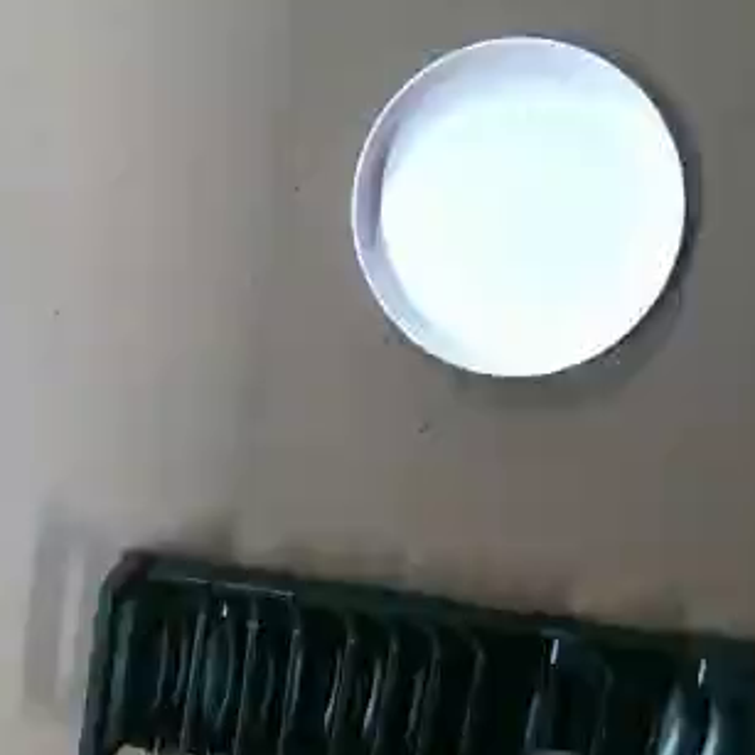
i wonder if the white plate near column 520, row 200 is wider than 12 inches
Answer yes or no.
no
